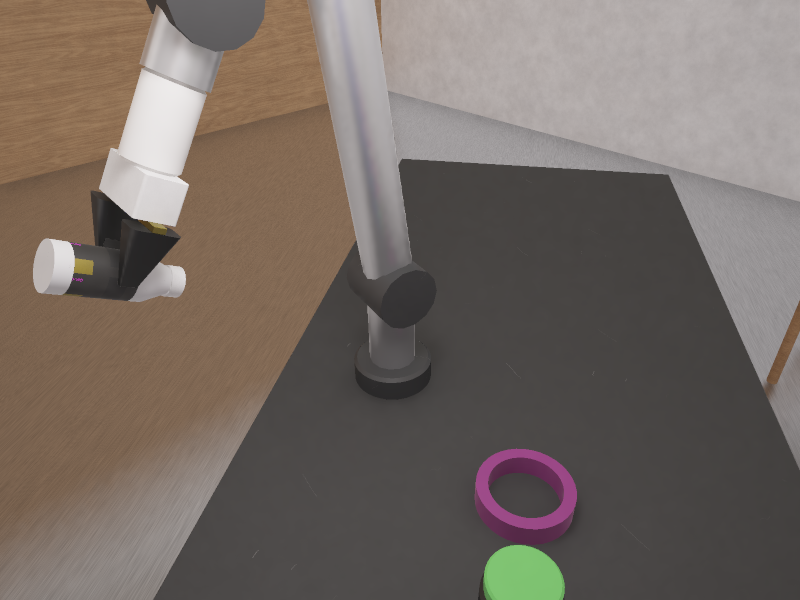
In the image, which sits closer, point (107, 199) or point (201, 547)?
point (107, 199)

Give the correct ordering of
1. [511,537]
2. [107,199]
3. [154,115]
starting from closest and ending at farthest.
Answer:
1. [154,115]
2. [107,199]
3. [511,537]

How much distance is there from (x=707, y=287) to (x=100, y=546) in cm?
131.4

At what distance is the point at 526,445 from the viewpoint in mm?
689

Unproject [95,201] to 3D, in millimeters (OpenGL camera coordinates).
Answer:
(-267, 86, -528)

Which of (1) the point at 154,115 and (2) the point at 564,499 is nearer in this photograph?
(1) the point at 154,115

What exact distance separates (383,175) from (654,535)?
0.444 metres

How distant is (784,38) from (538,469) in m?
2.728

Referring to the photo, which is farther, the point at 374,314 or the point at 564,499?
the point at 374,314

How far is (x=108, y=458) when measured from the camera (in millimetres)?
1514

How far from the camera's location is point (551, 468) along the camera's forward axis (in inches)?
24.81

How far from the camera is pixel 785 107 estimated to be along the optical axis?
2.638 m

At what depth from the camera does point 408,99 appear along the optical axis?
4250 mm

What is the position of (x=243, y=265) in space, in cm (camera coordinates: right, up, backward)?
(-60.2, 13.3, -231.8)

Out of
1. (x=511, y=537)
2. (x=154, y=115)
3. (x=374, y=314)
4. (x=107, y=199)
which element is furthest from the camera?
(x=374, y=314)

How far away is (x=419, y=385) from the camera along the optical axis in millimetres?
755

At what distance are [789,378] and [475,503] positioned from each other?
5.002 ft

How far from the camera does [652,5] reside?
2.879m

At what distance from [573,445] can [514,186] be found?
0.754m

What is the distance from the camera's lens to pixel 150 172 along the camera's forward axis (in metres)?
0.490

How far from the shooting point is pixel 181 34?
46.3 cm

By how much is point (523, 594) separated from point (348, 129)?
1.384ft

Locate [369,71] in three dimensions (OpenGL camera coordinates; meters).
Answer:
(-0.027, 0.206, -0.543)
